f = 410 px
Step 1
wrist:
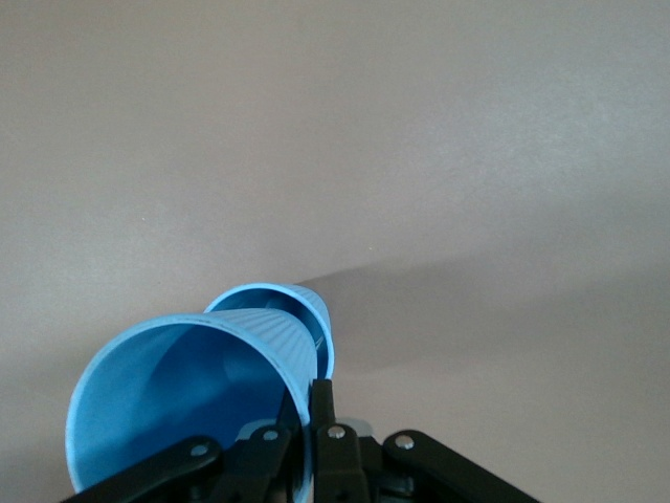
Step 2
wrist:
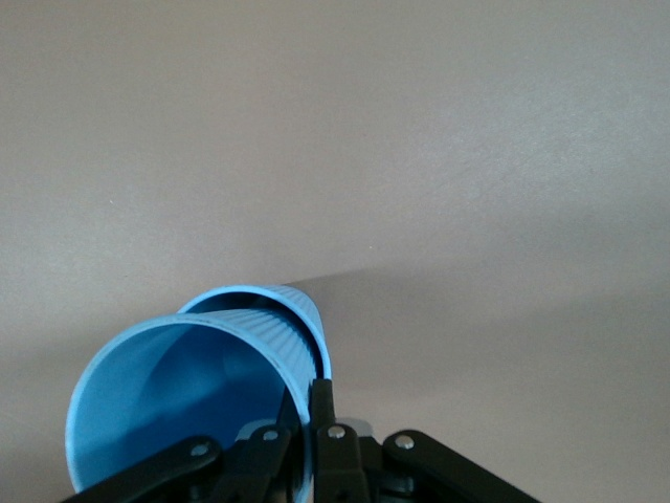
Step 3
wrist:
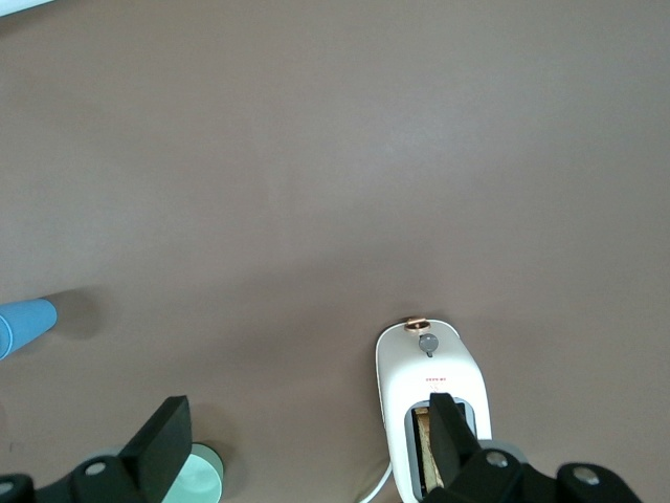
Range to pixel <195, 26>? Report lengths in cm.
About 59.9cm.
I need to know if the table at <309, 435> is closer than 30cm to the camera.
No.
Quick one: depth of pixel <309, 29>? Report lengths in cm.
About 59.0cm.
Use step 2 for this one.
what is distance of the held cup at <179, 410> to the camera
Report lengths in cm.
About 18.5cm.
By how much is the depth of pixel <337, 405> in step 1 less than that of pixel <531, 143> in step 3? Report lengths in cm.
26.3cm.
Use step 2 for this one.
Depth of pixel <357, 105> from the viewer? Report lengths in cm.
About 27.9cm.
